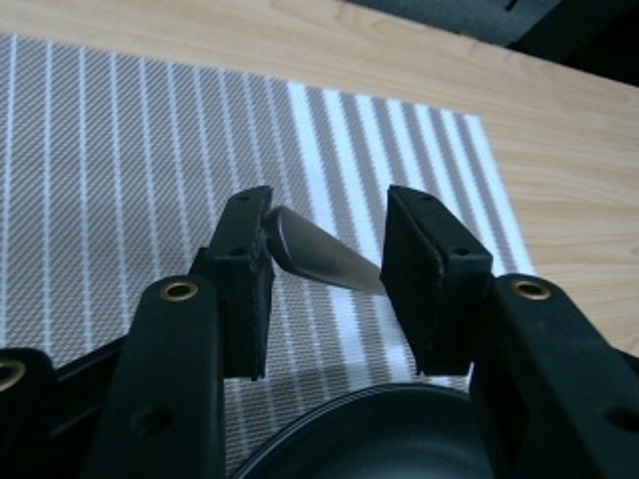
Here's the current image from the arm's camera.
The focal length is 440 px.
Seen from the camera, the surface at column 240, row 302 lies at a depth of 3.2 inches.
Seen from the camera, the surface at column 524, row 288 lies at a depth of 3.1 inches.
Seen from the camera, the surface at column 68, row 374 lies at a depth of 2.5 inches.
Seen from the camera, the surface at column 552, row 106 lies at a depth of 14.6 inches.
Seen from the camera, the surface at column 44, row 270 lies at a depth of 6.0 inches.
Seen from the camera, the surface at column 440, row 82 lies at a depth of 12.1 inches.
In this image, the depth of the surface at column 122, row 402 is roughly 2.1 inches.
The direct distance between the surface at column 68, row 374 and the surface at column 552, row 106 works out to 16.0 inches.
